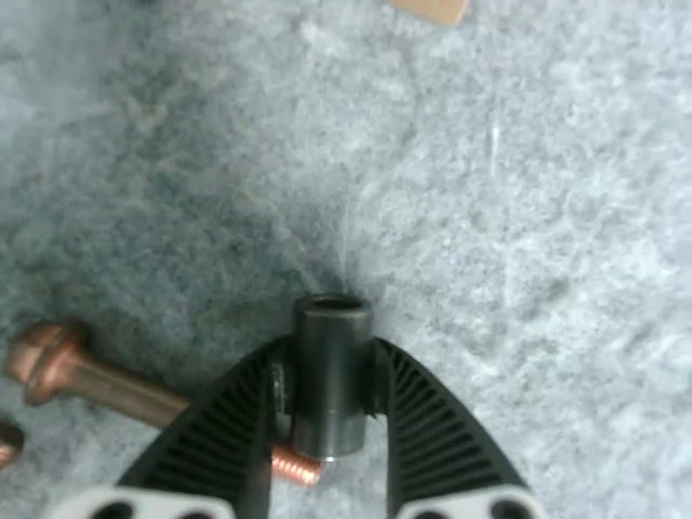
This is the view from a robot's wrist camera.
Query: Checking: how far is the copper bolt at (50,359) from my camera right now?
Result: 10.6 centimeters
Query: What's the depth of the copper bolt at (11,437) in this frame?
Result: 11.6 centimeters
